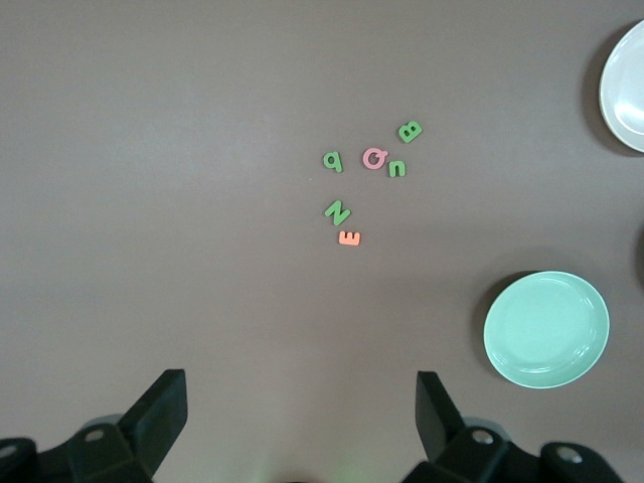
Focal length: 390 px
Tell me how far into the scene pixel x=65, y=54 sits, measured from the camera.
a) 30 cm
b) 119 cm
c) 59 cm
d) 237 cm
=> c)
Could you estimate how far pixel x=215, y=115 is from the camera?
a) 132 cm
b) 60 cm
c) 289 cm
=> b)
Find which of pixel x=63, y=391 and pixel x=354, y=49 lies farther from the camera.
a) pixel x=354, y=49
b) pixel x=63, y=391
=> b)
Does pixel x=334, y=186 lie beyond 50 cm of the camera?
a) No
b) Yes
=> b)
